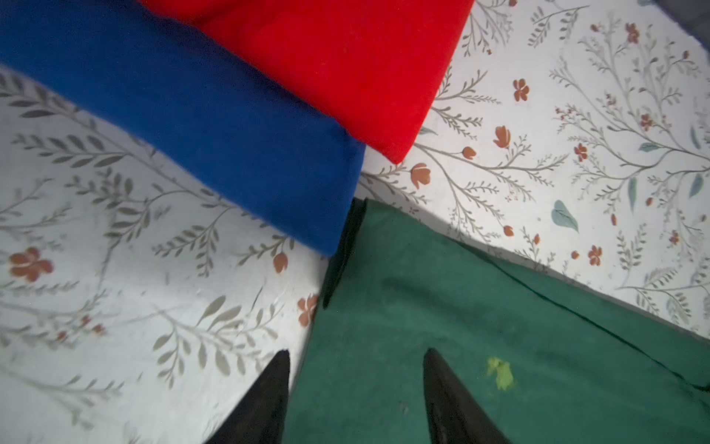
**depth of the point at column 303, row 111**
0.11 metres.

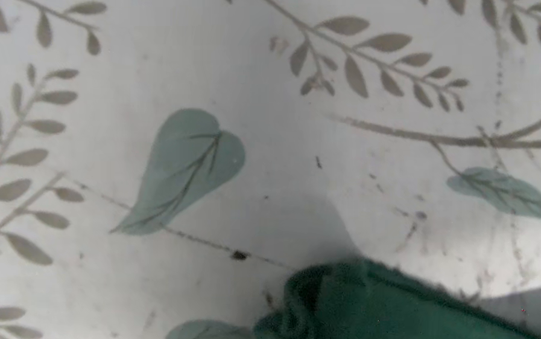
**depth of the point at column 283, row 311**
0.10 metres.

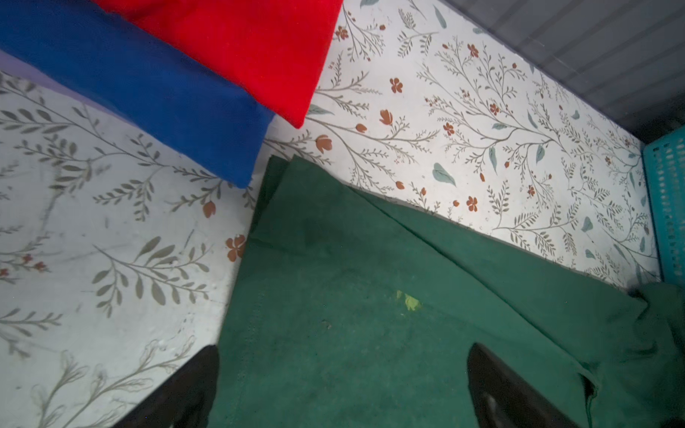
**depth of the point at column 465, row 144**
0.28 metres.

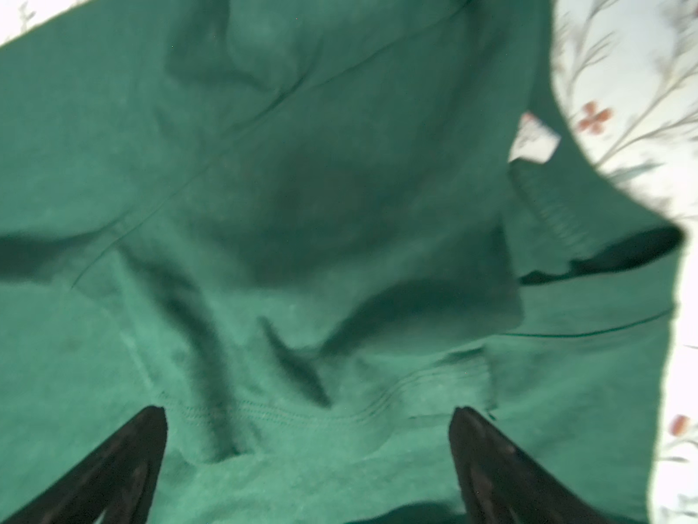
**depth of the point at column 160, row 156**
0.13 metres.

